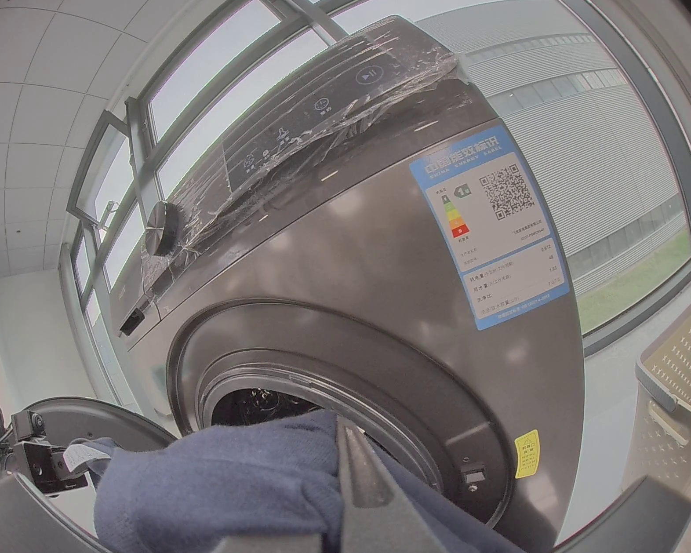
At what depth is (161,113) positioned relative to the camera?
48.37 inches

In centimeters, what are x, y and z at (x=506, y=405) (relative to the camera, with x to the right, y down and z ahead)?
(11.6, 8.7, 12.7)

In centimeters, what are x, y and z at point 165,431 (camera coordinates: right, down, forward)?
(-28.1, 24.2, 24.4)

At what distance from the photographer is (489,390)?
0.13m

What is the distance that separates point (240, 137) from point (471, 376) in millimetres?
254

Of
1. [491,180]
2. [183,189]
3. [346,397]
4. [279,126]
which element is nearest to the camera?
[491,180]

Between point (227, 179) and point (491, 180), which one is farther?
point (227, 179)

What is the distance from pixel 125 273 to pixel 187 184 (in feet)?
0.68

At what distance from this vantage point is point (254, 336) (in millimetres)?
195

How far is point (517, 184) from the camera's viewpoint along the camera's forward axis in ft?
0.38

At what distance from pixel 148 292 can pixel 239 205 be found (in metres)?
0.18

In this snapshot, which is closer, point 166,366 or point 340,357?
point 340,357

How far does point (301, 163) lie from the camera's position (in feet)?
0.48

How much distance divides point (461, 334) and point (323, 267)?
0.10 m

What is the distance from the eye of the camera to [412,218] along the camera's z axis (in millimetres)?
136

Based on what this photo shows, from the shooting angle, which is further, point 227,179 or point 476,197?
point 227,179

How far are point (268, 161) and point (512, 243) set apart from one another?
167mm

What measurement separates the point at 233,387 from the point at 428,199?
9.66 inches

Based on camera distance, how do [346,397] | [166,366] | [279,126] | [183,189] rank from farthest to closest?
[166,366] > [183,189] > [346,397] > [279,126]

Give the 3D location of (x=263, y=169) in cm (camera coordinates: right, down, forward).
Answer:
(-5.7, -7.8, 15.2)

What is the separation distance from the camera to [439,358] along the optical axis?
14.1 centimetres

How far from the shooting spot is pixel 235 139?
0.17 metres

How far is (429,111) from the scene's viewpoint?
0.12 metres
